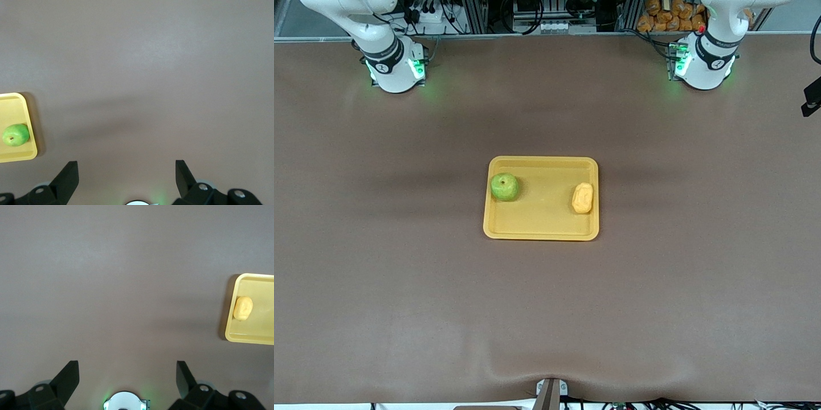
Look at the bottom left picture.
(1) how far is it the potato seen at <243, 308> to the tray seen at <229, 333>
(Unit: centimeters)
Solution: Close to 11.0 cm.
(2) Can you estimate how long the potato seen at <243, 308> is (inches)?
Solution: Approximately 3.6 in.
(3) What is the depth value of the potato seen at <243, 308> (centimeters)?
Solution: I'd say 59.5 cm.
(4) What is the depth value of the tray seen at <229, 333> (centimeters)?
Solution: About 64.1 cm.
